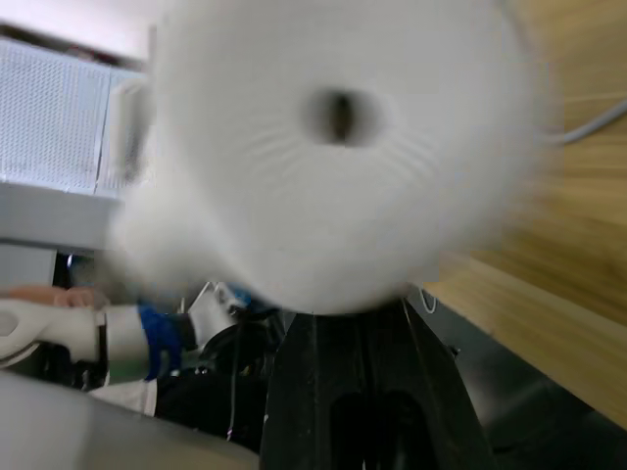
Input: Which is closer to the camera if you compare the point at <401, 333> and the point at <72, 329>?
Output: the point at <401, 333>
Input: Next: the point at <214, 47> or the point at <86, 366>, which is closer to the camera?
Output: the point at <214, 47>
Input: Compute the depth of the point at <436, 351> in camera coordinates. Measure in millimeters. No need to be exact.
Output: 66 mm
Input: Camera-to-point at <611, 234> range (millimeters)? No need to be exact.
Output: 247 mm
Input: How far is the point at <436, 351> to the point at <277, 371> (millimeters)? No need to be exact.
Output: 28 mm
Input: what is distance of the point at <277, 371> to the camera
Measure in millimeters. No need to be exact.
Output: 67 mm
